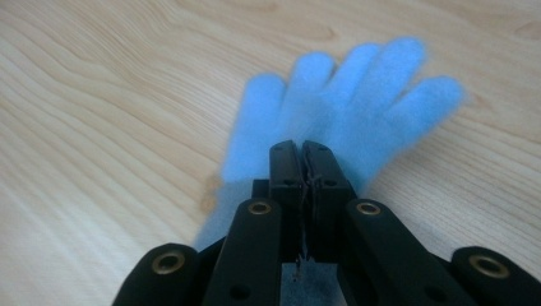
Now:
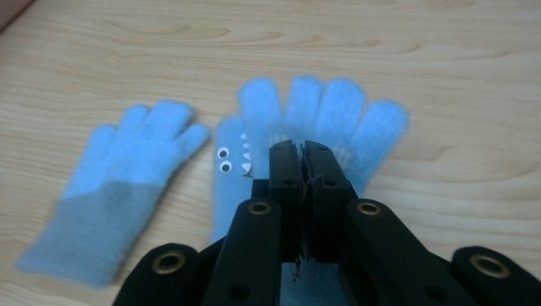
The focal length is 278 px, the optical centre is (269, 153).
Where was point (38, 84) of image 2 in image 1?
[55, 29]
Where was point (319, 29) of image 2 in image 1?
[488, 88]
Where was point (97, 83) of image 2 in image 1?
[122, 56]
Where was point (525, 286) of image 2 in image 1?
on the gripper
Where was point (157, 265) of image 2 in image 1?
on the gripper
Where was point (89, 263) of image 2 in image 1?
out of view
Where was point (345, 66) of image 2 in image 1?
[516, 184]
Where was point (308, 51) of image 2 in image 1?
[454, 124]
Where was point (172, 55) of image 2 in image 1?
[237, 48]
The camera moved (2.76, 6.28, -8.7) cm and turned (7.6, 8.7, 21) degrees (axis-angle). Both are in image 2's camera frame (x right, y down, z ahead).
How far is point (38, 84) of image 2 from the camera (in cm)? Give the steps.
Same point in image 1: (55, 29)
Lens distortion: small
Corrected for the turn = (55, 29) rotated by (-7.6, -8.7, -21) degrees = (-41, 156)
Disparity in x = -41 − 38 = -79 px
Pixels from centre = -41 − 269 = -310 px
Depth = (focal length × move right − pixels from centre × move ahead) / disparity = (278 × 2.76 − (-310) × (-8.7)) / (-79) = (767.28 − 2697) / (-79) = -1929.72 / (-79) = 24.4 cm
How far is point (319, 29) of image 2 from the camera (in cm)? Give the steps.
Same point in image 1: (488, 88)
Lens distortion: small
Corrected for the turn = (488, 88) rotated by (-7.6, -8.7, -21) degrees = (395, 72)
Disparity in x = 395 − 319 = 76 px
Pixels from centre = 395 − 269 = 126 px
Depth = (focal length × move right − pixels from centre × move ahead) / disparity = (278 × 2.76 − 126 × (-8.7)) / 76 = (767.28 − (-1096.2)) / 76 = 1863.48 / 76 = 24.5 cm
